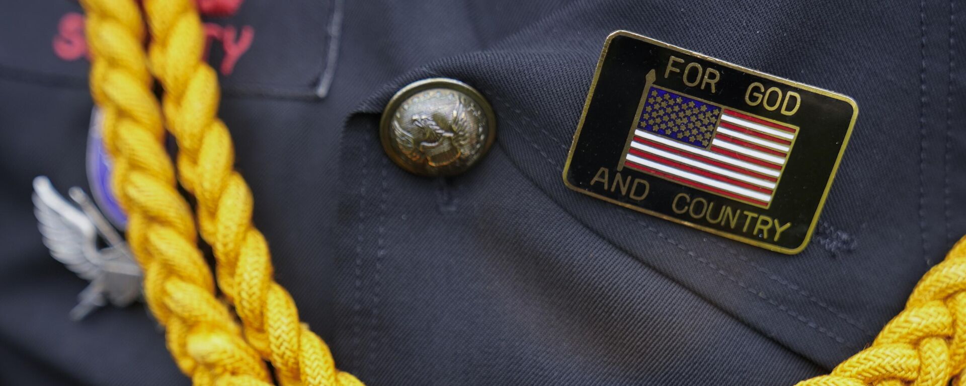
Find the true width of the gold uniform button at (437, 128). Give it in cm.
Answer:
1.6 centimetres
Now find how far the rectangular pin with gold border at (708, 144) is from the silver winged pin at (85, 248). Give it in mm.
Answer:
98 millimetres
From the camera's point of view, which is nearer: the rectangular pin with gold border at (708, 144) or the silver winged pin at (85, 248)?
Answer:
the rectangular pin with gold border
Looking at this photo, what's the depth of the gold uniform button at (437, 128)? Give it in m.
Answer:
0.111 metres
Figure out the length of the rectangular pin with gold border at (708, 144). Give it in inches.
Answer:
1.3 inches
